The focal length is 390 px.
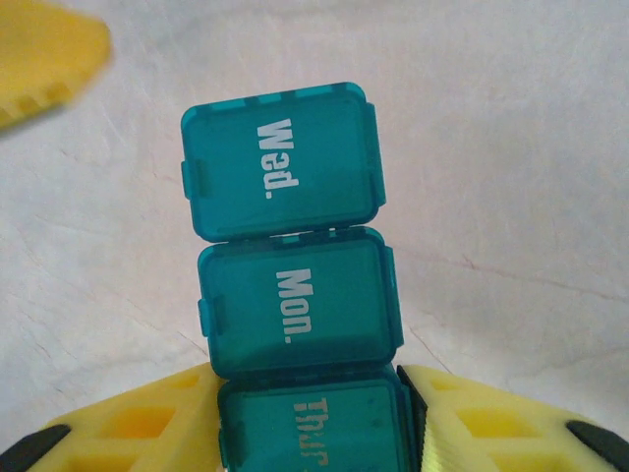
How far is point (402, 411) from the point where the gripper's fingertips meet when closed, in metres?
0.023

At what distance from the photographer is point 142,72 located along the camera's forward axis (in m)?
0.277

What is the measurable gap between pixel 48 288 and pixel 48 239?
0.037 meters

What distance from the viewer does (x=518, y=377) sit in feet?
0.518

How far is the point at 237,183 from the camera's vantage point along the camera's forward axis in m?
0.078

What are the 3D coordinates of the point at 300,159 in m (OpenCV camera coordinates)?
(-0.002, -0.015, 0.076)

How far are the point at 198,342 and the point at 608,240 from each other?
204mm

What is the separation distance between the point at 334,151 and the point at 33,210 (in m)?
0.311

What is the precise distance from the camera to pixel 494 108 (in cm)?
18.0

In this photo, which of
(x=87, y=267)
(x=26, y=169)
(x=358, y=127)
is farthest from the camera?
(x=26, y=169)

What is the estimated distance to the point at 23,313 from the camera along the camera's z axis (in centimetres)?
28.0

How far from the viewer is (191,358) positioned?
0.717 ft

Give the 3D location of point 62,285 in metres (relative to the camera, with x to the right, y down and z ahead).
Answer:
(-0.174, 0.034, 0.270)

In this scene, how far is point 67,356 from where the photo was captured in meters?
0.256

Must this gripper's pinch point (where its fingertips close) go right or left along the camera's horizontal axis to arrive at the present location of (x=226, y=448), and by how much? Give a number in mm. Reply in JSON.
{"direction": "left", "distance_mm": 18}

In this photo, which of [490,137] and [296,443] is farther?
[490,137]

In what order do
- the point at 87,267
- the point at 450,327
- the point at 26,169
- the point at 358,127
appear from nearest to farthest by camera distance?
the point at 358,127 < the point at 450,327 < the point at 87,267 < the point at 26,169

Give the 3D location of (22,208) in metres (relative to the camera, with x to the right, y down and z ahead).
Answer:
(-0.227, -0.022, 0.302)

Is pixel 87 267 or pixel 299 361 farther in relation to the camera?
pixel 87 267

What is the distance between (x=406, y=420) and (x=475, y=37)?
0.612ft

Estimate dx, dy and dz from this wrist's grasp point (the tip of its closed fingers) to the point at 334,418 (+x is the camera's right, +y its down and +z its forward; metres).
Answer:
(0.003, 0.001, -0.016)

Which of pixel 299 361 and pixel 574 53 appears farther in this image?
pixel 574 53

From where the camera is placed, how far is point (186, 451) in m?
0.058

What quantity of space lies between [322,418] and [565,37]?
7.72 inches

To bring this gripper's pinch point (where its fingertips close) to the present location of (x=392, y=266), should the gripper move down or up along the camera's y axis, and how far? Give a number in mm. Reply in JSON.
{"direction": "up", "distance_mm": 29}

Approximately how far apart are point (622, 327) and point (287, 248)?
0.483ft

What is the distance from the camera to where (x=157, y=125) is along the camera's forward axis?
0.860 ft
